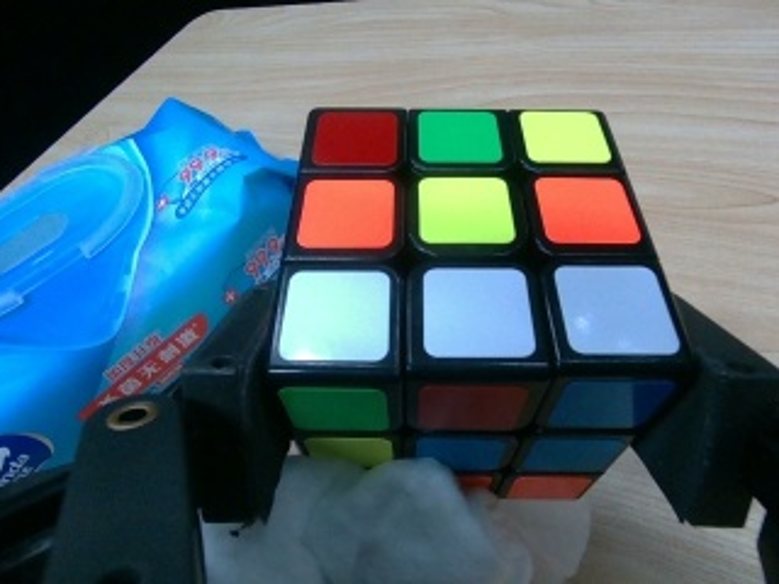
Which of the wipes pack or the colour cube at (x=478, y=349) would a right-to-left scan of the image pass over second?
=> the wipes pack
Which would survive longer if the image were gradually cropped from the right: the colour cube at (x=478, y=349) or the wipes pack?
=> the wipes pack
